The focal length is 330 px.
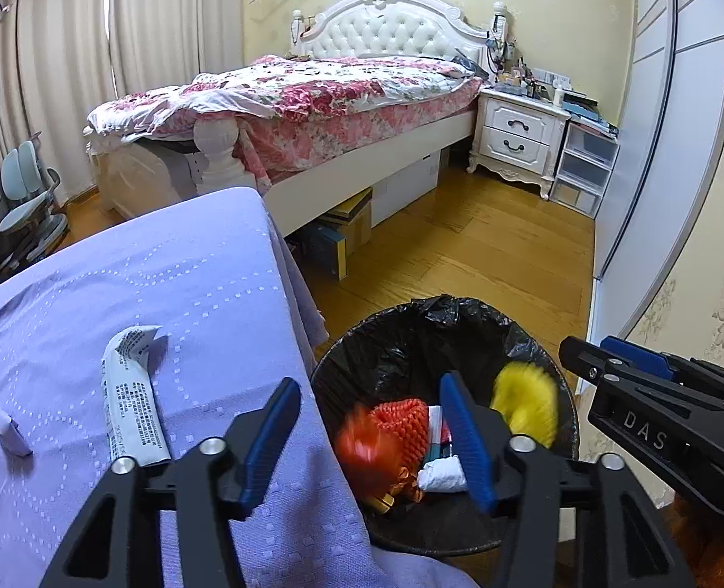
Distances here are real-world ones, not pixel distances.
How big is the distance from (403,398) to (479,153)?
1775 millimetres

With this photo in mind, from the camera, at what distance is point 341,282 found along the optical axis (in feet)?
3.548

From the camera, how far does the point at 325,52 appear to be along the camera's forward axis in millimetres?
2153

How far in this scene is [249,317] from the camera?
178mm

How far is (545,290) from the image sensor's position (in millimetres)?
1060

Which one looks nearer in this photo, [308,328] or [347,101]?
[308,328]

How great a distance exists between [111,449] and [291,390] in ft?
0.344

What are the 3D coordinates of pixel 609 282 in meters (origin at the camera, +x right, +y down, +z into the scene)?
(0.901, -0.047, 0.933)

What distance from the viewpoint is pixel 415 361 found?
35.5 cm

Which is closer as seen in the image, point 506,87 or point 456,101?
point 456,101

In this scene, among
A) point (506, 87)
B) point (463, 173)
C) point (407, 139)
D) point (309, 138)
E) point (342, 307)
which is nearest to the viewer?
point (309, 138)

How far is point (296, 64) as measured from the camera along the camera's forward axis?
1723 millimetres

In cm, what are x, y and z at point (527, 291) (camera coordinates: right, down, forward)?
(59.2, -1.0, 105.6)

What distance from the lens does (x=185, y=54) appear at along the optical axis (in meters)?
1.938

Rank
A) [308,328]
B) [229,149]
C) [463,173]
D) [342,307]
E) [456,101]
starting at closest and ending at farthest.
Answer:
1. [308,328]
2. [229,149]
3. [342,307]
4. [456,101]
5. [463,173]

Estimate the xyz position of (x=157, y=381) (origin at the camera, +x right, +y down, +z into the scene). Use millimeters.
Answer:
(-112, 47, 147)

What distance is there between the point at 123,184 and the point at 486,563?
6.292ft

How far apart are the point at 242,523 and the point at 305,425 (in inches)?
2.08

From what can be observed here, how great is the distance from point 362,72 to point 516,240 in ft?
3.084

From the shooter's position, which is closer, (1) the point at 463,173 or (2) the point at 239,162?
(2) the point at 239,162

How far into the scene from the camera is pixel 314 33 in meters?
2.103

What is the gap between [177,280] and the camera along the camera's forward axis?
0.205 meters
